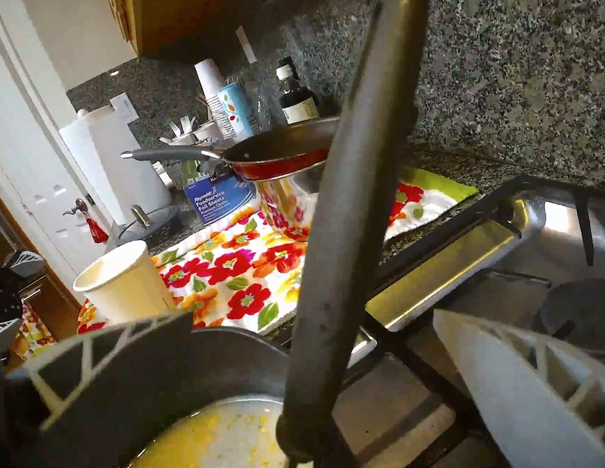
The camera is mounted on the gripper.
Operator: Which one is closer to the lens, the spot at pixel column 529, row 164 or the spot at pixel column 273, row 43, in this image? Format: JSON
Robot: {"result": "spot at pixel column 529, row 164"}
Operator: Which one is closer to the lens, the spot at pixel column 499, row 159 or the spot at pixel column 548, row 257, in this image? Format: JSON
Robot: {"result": "spot at pixel column 548, row 257"}
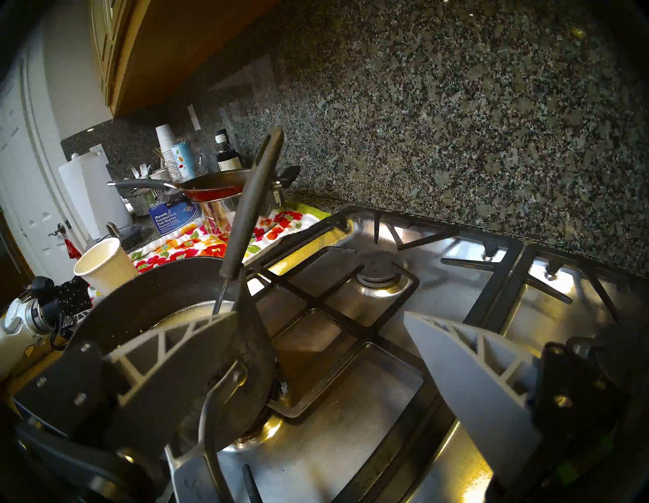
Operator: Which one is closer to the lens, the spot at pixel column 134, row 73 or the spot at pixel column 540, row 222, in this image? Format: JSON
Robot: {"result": "spot at pixel column 540, row 222"}
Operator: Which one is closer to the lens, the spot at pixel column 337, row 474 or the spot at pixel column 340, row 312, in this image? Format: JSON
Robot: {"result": "spot at pixel column 337, row 474"}
